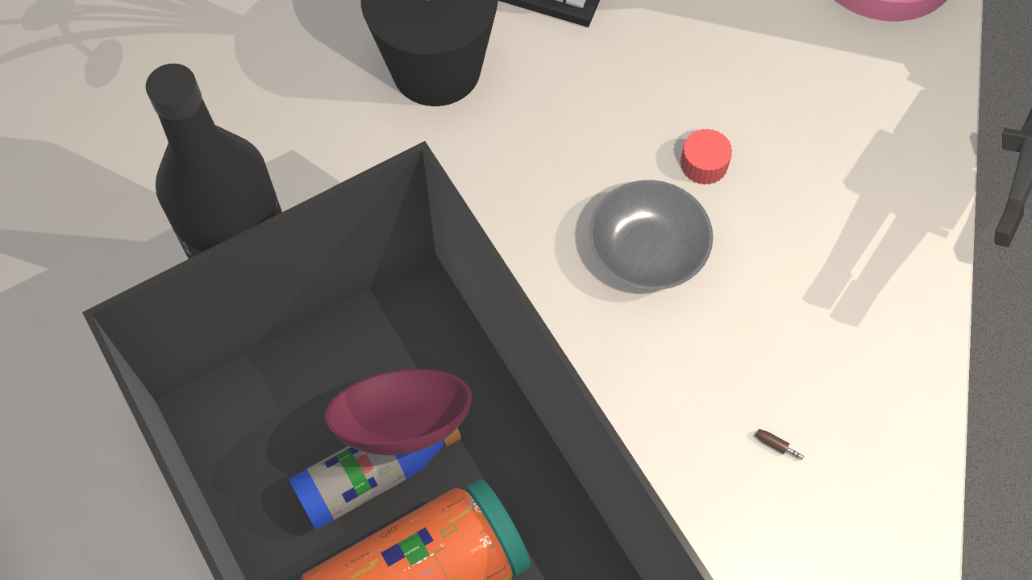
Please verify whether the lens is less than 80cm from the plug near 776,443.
Nope.
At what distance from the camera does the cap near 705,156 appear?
108.0cm.
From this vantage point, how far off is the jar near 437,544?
88.3cm.
